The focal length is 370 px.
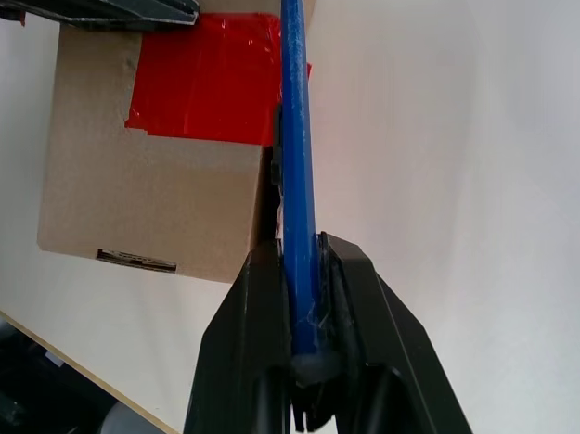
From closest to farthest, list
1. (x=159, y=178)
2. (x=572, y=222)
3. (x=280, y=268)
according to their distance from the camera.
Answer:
(x=280, y=268)
(x=159, y=178)
(x=572, y=222)

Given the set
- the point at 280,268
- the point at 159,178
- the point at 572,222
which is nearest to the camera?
the point at 280,268

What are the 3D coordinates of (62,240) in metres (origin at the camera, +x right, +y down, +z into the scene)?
(-0.086, 0.009, 0.136)

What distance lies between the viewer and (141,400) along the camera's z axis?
0.204 m

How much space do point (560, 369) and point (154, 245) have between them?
19.9 cm

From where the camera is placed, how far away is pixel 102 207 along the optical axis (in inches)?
5.23

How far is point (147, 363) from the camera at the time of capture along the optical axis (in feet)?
0.671

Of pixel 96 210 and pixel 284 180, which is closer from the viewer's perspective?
pixel 284 180

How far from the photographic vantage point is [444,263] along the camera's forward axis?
0.617 ft

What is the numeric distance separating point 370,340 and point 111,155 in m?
0.114

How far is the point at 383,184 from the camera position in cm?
19.0

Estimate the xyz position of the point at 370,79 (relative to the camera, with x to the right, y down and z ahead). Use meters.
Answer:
(0.041, -0.070, 0.188)

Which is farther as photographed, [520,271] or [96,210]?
[520,271]

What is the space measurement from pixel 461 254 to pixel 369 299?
5.47 inches

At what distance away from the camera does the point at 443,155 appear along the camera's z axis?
0.613ft

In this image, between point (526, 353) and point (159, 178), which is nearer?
point (159, 178)

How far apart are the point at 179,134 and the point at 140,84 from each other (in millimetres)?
24

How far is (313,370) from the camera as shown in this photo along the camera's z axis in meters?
0.062

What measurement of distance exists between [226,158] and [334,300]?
6.9cm

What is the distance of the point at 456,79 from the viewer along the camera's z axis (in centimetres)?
18.4

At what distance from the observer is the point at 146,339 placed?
0.205 meters

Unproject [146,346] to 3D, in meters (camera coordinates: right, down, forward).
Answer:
(-0.081, 0.073, 0.205)

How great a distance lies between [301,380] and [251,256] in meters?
0.028
